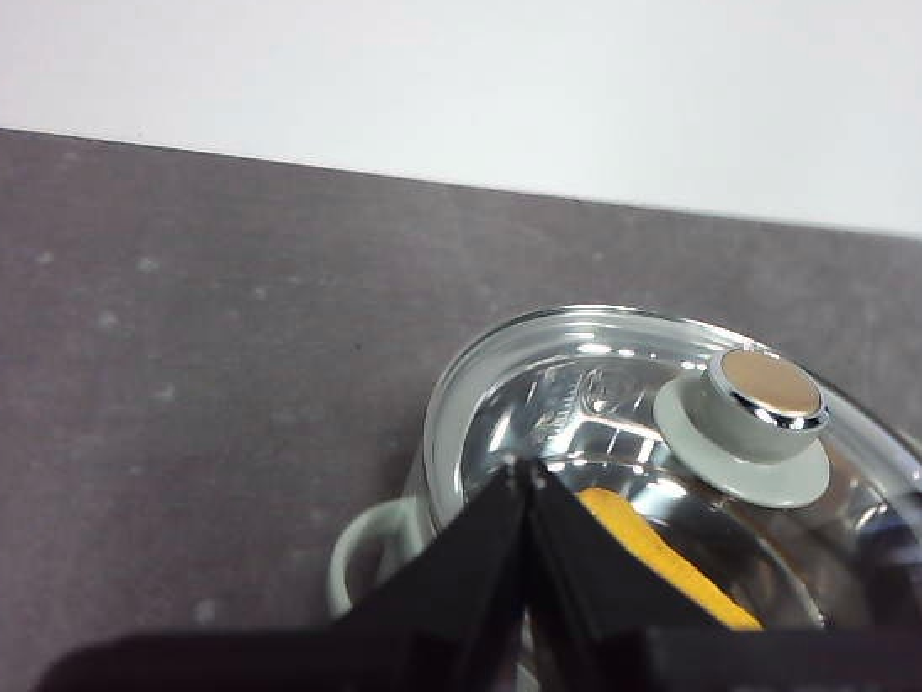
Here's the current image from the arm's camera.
How far forward until the jaws are level with the lid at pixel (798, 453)? No need to be exact.
133 millimetres
Do I correct left or right to get aligned with the lid?
Right
